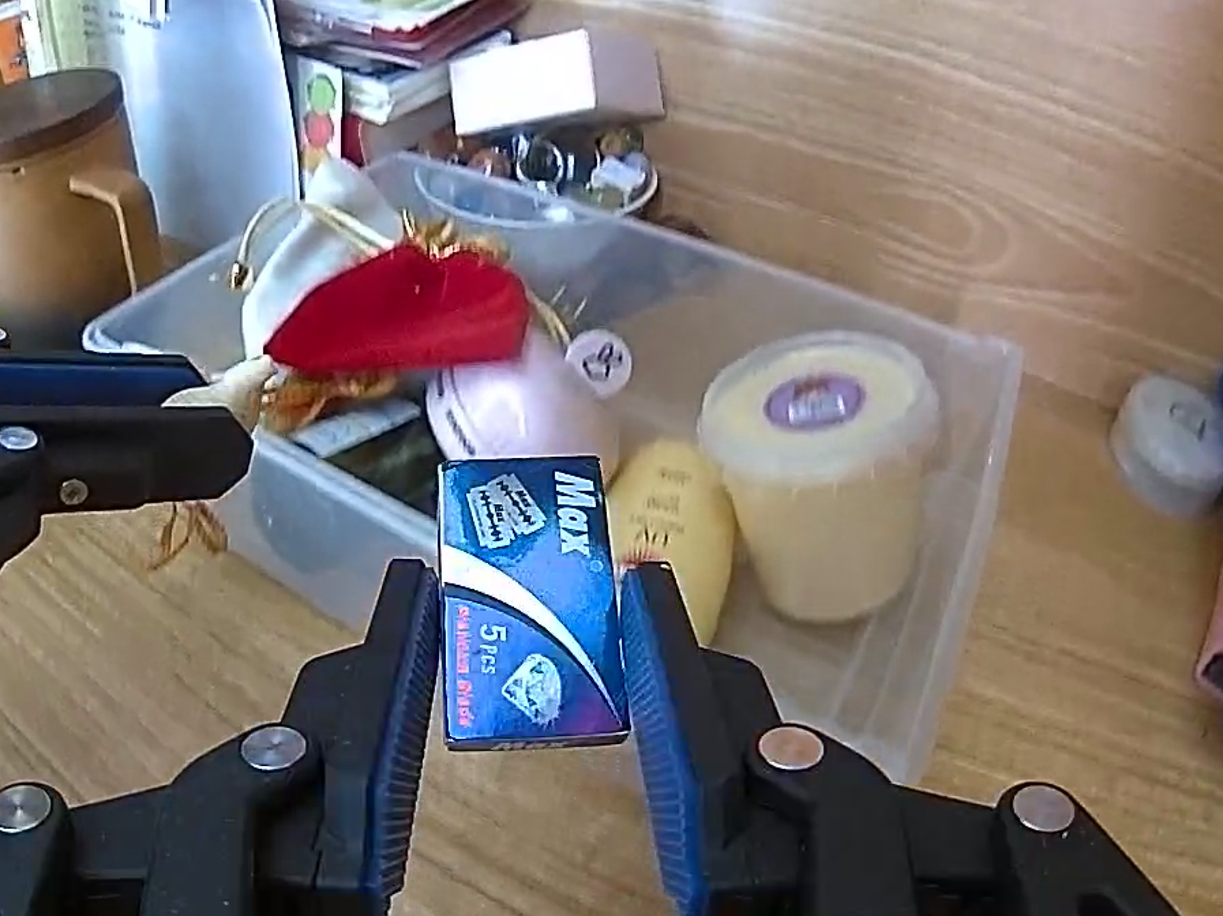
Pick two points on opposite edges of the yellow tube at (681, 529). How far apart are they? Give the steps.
True size: about 4.6 cm
Opposite edges: (620, 473), (730, 573)
Size in pixels = sqrt((730 - 620)^2 + (573 - 473)^2) = 149 px
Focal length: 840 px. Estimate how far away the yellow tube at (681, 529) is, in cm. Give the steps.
Depth = focal length * true size / size in pixels = 840 * 4.6 / 149 = 25.9 cm
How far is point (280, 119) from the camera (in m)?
0.350
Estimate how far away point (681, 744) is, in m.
0.080
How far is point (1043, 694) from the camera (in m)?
0.223
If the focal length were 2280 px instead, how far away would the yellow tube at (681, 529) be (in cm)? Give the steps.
Depth = focal length * true size / size in pixels = 2280 * 4.6 / 149 = 70.4 cm
